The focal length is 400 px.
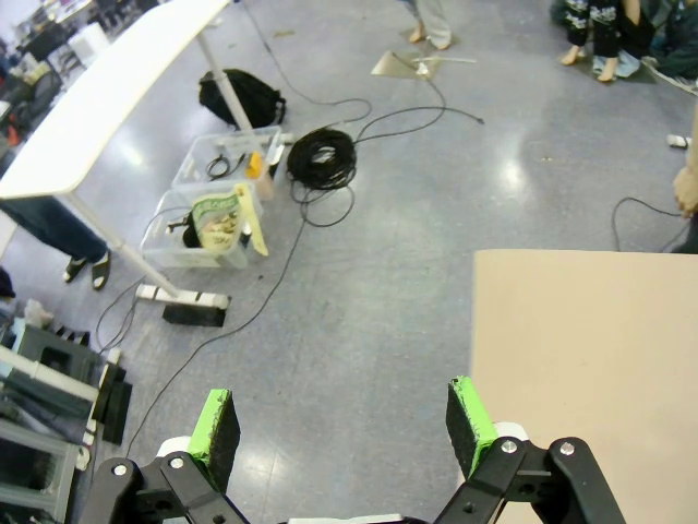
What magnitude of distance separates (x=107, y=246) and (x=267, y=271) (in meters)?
1.177

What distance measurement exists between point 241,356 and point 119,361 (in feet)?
2.332

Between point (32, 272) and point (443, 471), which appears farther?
point (32, 272)

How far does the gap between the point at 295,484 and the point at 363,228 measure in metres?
1.097

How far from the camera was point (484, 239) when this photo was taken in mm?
1549

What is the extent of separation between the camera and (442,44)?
2358mm

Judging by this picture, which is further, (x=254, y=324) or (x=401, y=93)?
(x=401, y=93)

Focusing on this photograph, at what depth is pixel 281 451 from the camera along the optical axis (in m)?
1.350

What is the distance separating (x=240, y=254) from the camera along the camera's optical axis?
1.786m

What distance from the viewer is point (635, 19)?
4.696 feet

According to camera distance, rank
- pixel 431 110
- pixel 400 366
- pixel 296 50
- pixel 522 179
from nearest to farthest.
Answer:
1. pixel 400 366
2. pixel 522 179
3. pixel 431 110
4. pixel 296 50

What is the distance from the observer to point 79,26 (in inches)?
146.62

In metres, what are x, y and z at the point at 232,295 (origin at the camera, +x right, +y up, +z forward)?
(-0.489, -0.114, 1.751)

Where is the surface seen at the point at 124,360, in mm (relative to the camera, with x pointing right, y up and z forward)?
(-1066, -447, 1725)

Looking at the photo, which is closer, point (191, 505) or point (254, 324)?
point (191, 505)

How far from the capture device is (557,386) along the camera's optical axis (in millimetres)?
373

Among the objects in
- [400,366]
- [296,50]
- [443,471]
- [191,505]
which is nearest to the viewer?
[191,505]

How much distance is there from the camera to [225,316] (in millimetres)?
1704

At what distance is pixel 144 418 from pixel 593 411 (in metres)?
1.738

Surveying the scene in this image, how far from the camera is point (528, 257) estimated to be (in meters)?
0.459

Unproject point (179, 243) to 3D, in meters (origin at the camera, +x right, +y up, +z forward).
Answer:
(-0.847, 0.138, 1.963)

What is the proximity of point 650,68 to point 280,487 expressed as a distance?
3.134m

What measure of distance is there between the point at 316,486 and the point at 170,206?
1.689 metres
